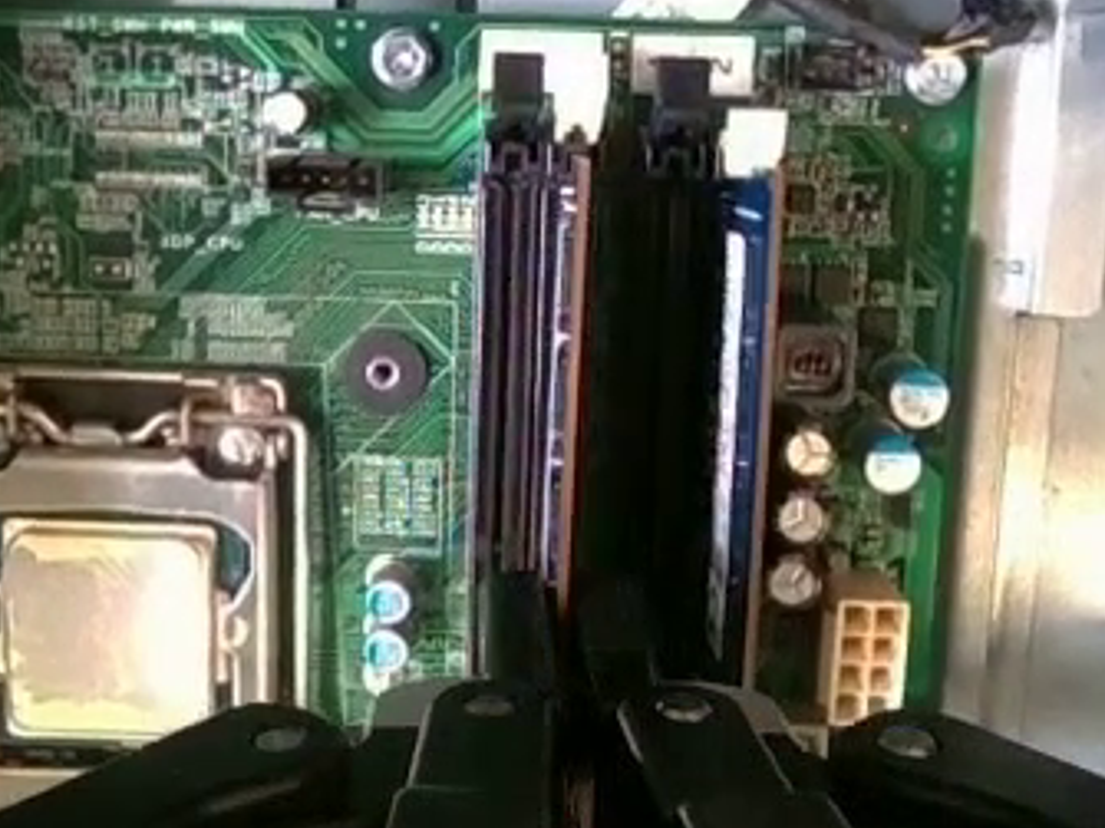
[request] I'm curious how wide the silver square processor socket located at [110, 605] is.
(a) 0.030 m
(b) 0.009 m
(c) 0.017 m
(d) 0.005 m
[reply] a
